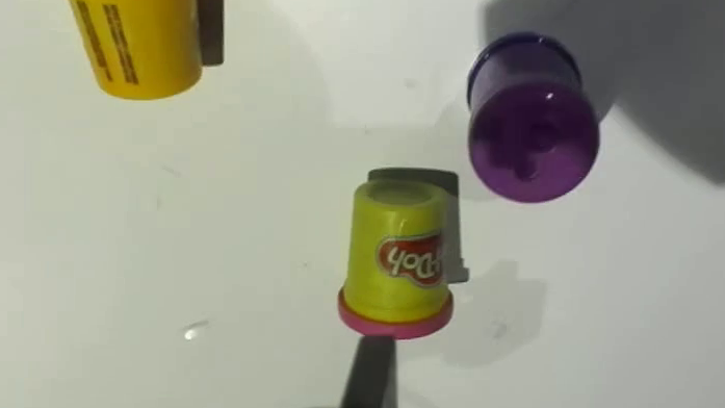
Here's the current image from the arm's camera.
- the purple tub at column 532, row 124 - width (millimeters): 43
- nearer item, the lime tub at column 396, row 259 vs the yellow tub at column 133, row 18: yellow tub
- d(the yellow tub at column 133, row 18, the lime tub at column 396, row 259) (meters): 0.122
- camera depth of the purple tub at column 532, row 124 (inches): 10.0
